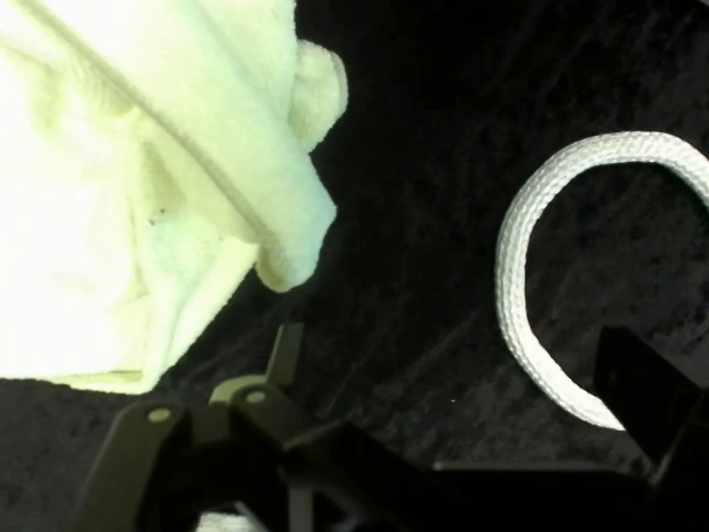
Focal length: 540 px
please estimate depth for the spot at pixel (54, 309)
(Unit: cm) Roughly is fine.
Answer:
20 centimetres
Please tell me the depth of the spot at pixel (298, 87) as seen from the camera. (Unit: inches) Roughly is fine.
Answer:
8 inches
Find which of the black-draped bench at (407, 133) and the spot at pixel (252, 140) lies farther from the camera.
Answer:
The black-draped bench at (407, 133)
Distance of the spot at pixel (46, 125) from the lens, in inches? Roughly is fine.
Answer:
7 inches
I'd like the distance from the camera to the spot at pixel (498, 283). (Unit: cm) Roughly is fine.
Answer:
26 centimetres
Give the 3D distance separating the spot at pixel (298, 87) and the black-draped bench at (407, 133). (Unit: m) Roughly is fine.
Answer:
0.06 metres
